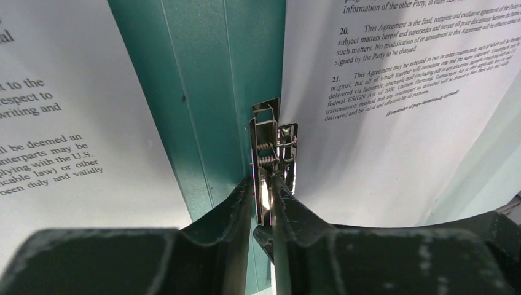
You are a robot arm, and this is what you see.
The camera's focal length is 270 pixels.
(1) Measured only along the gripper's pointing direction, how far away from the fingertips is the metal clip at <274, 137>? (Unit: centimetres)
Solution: 1.0 cm
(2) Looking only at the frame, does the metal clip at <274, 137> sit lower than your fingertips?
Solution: no
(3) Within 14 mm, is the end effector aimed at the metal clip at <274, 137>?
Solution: no
